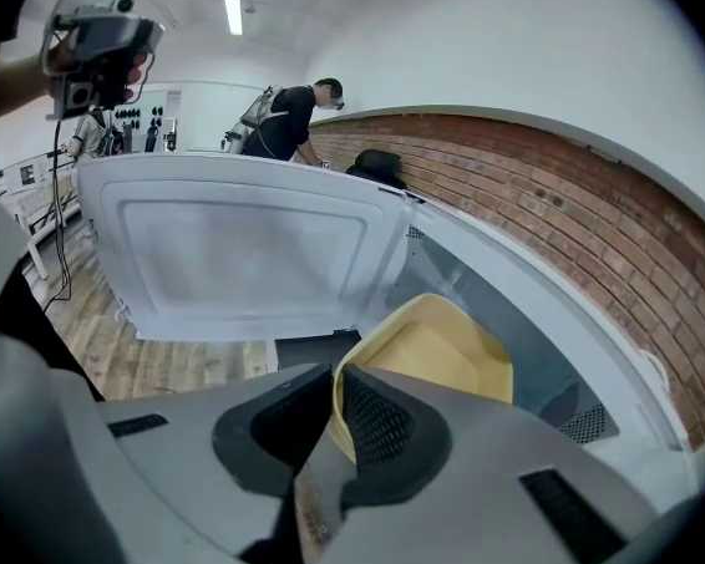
Q1. How far does the camera sit from the surface at x=452, y=192? Reply in plain English.
A1. Depth: 802mm.

Q2. Let me know the depth of the surface at x=353, y=255. Reply in plain English.
A2. Maybe 237mm.

Q3. Work out how far the surface at x=228, y=174 is from the camera's viewpoint. Reply in plain English.
A3. 127mm or so.

Q4. How far from the surface at x=250, y=265 is the surface at x=318, y=174? Reply in plain English.
A4. Around 122mm, point to point.

